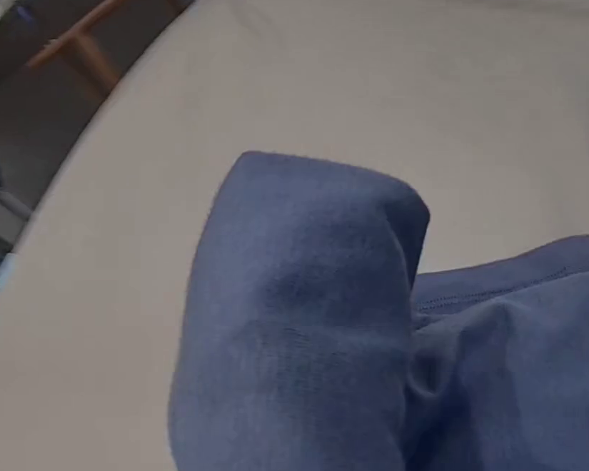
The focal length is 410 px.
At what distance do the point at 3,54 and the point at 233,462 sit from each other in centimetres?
128.6

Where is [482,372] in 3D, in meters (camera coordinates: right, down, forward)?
(0.066, 0.047, 0.126)

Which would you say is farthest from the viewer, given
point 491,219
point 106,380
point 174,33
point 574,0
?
point 174,33

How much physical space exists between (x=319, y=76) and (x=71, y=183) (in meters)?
0.319

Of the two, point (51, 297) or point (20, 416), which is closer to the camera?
point (20, 416)

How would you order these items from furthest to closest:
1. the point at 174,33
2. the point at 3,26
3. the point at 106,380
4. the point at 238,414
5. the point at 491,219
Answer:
1. the point at 3,26
2. the point at 174,33
3. the point at 106,380
4. the point at 491,219
5. the point at 238,414

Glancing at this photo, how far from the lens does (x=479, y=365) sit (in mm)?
128

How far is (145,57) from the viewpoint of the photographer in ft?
2.097

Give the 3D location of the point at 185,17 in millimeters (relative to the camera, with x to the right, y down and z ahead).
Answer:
(-212, -431, 710)

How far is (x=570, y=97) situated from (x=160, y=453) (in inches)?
13.14

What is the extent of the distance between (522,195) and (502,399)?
0.118m

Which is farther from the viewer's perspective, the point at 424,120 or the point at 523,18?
the point at 523,18

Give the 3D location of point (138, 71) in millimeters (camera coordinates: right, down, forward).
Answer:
(-253, -275, 606)

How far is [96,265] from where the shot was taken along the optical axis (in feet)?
1.039

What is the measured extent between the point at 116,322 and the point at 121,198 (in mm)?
145

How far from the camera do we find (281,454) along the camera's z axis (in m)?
0.065

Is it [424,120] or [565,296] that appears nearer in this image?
[565,296]

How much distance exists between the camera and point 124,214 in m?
0.344

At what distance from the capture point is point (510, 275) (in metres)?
0.164

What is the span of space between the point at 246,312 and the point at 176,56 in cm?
58.5

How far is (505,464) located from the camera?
11.0cm

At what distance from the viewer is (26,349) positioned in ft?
0.983

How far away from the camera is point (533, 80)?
9.56 inches
